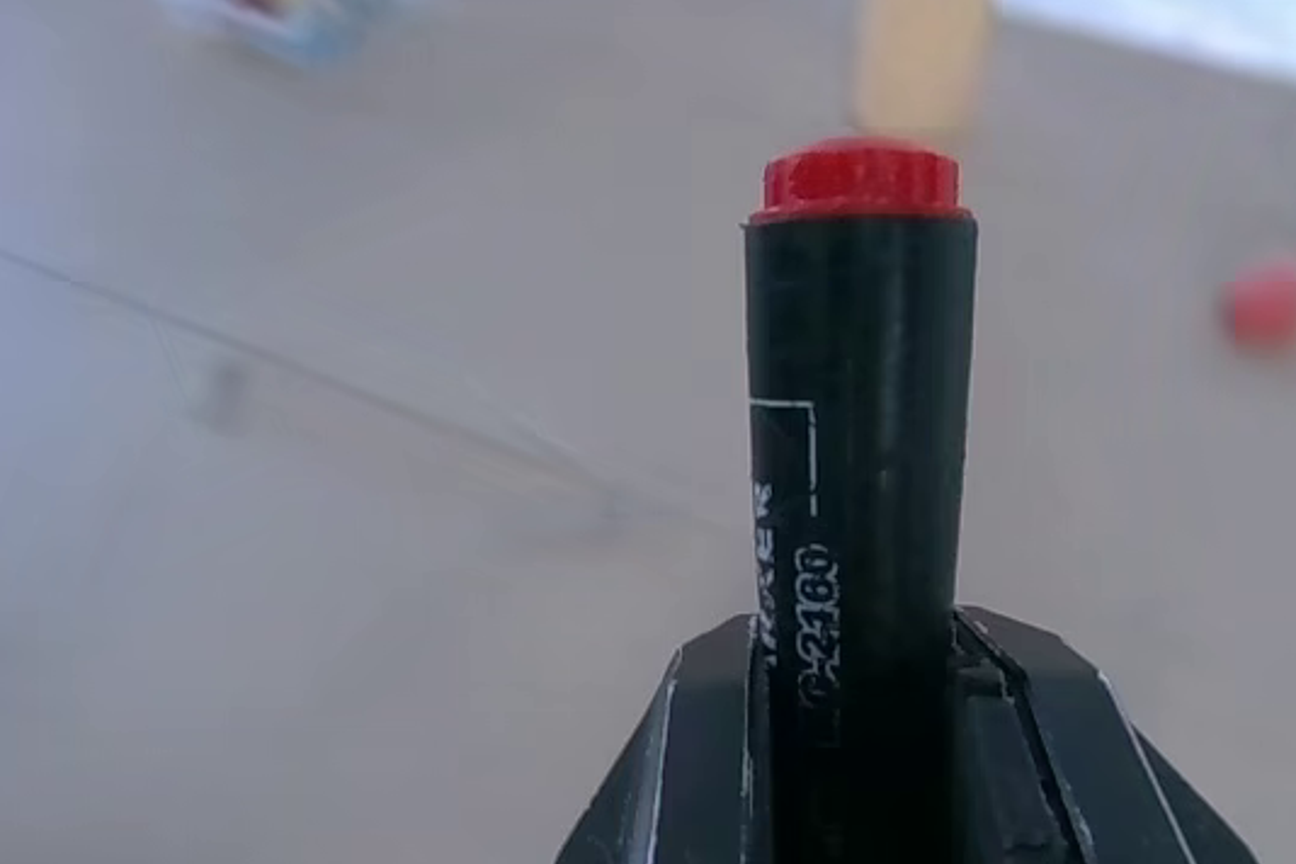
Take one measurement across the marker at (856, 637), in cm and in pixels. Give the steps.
Actual size ≈ 1.6 cm
Opposite edges: (758, 637), (950, 637)
Size in the image = 950 - 758 = 192 px
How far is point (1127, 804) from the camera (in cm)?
6.3
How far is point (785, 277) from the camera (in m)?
0.072
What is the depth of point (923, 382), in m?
0.073
